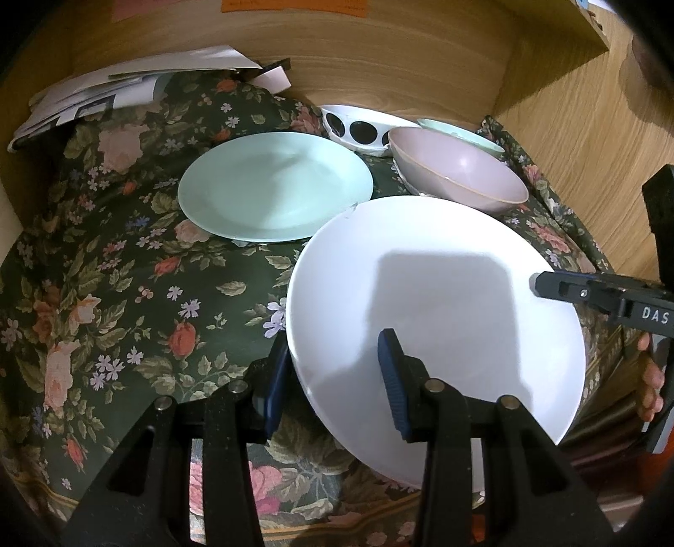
Question: In terms of distance to the camera, which is greater: the point at (371,83) or the point at (317,302)?
Answer: The point at (371,83).

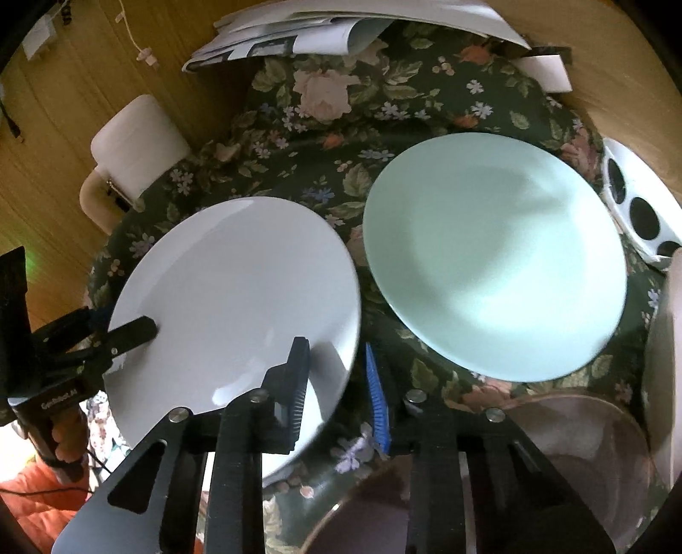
Question: In terms of distance to the camera, which is greater: the point at (299,197) or the point at (485,240)?
Answer: The point at (299,197).

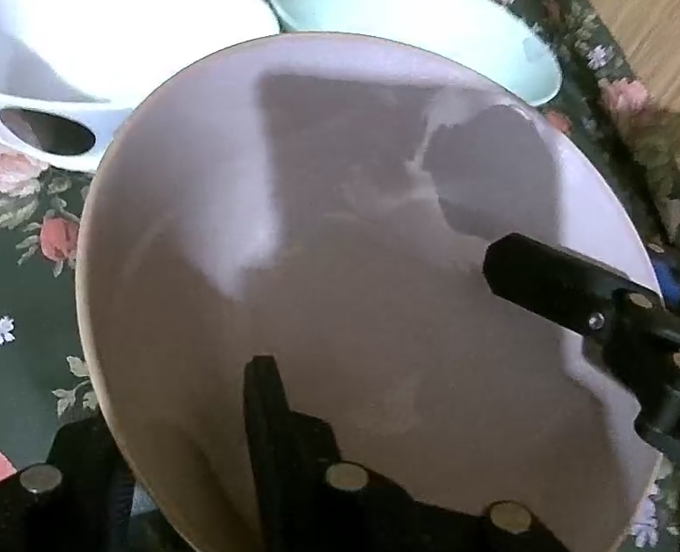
Question: In terms of distance to the camera, which is greater: the point at (385,369) or the point at (625,347)?
Answer: The point at (385,369).

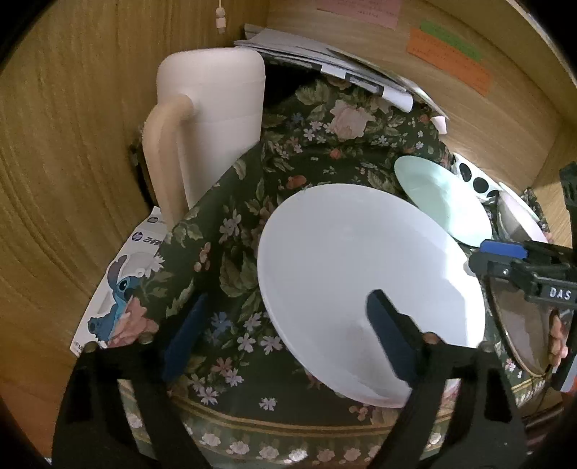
Question: In terms of distance to the camera, which is greater: the point at (311,346) or the point at (192,137)?
Answer: The point at (192,137).

